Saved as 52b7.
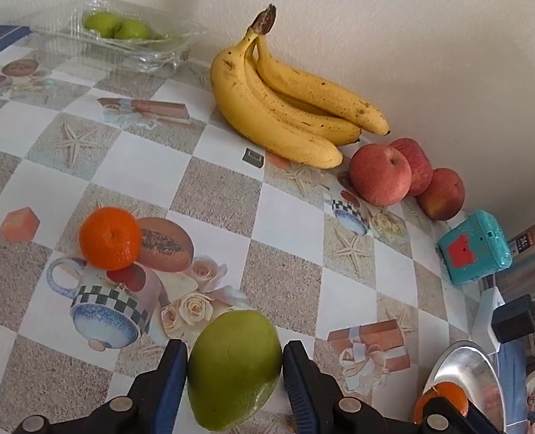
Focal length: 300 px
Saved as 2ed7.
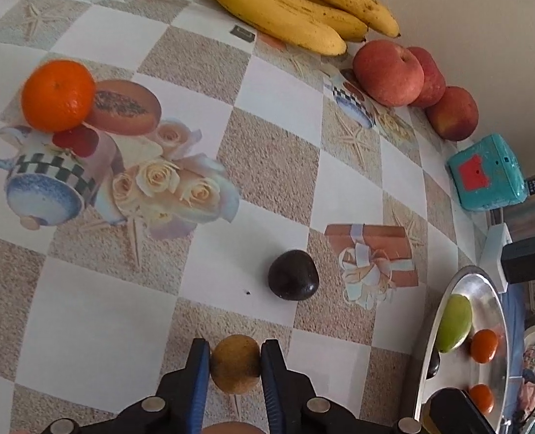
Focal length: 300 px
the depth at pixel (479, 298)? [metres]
0.255 metres
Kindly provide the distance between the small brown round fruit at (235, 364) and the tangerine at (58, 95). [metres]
0.144 metres
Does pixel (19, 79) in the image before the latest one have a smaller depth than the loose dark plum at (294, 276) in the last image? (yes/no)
No
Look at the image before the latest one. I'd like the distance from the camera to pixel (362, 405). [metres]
0.071 metres
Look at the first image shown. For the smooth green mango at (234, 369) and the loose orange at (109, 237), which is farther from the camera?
The loose orange
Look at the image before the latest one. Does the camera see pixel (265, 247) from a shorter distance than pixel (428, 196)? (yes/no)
Yes
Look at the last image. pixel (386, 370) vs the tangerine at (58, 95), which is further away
Pixel (386, 370)
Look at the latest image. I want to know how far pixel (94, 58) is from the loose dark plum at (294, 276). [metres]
0.178 metres
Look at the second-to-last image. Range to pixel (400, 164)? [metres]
0.311 metres
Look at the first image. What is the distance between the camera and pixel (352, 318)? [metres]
0.235 metres
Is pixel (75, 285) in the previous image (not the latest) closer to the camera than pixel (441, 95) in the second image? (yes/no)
Yes
